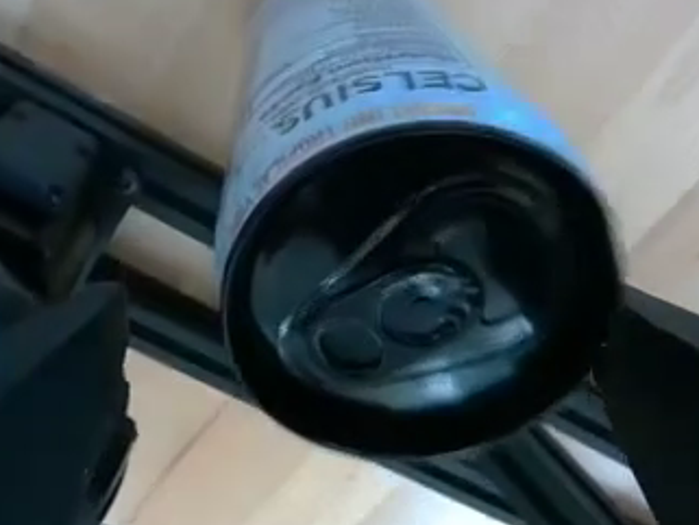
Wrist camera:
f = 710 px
Relative to the jaws and in their own frame, the can is 0.8 cm to the right, 1.6 cm up and 1.0 cm back.
